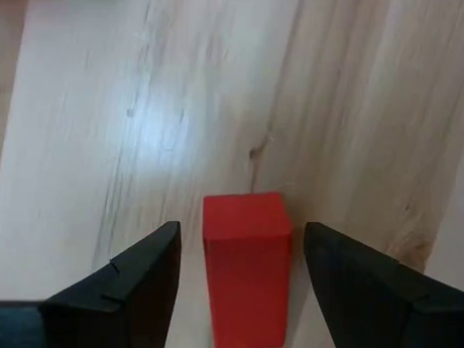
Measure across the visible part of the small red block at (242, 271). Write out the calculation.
Physical size ~ 2.9 cm
Edges: (207, 274), (289, 269)
Apparent size = sqrt((289 - 207)**2 + (274 - 269)**2) = 82 px
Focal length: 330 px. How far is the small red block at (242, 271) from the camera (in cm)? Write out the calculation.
Distance = focal length * physical size / apparent size = 330 * 2.9 / 82 = 11.7 cm
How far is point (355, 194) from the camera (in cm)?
13.1
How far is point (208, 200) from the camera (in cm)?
12.8
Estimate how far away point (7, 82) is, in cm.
12.6
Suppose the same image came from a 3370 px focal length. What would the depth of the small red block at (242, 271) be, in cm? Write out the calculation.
Distance = focal length * physical size / apparent size = 3370 * 2.9 / 82 = 119.2 cm
